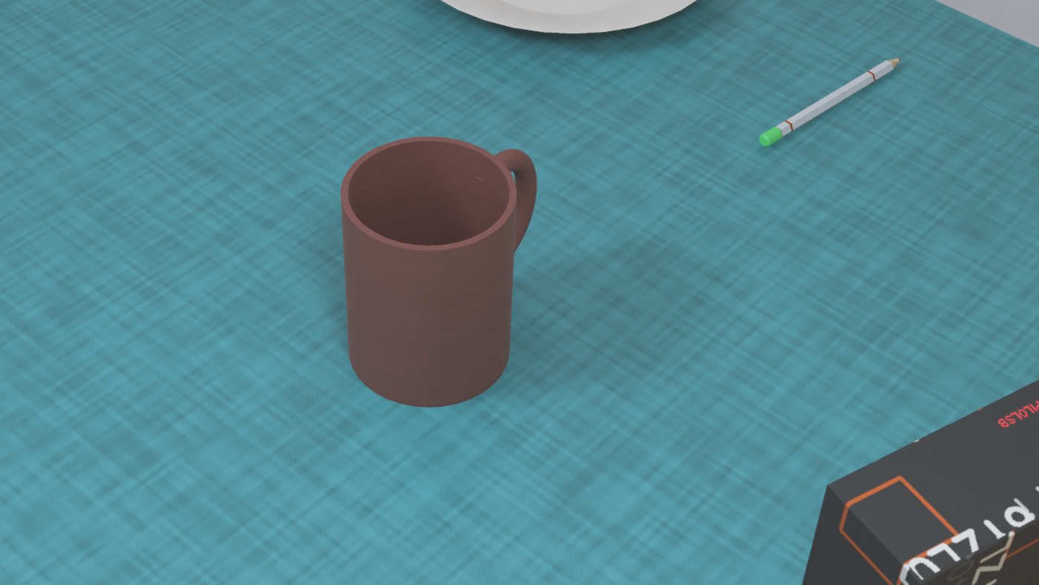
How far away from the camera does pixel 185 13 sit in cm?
94.3

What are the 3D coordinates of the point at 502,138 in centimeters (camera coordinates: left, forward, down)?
(0.9, 87.2, -8.0)

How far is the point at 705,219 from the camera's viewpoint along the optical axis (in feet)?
2.726

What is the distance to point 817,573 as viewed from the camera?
19.79 inches

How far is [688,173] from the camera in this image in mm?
856

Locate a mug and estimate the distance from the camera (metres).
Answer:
(435,294), 0.686 metres

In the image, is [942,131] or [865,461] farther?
[942,131]

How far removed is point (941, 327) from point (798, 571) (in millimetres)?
166

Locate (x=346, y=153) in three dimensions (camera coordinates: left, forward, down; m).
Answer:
(0.089, 0.858, -0.071)

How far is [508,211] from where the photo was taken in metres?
0.688

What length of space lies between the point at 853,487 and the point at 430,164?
30.5cm

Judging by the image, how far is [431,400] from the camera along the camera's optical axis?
73.0cm

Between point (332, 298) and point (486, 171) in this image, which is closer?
point (486, 171)

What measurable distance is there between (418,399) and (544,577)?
10.5 cm

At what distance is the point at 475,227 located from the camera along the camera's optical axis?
2.446 feet

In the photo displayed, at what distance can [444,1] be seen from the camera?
92.6 cm

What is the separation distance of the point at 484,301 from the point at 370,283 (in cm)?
4.9

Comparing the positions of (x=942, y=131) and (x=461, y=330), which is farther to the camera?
(x=942, y=131)
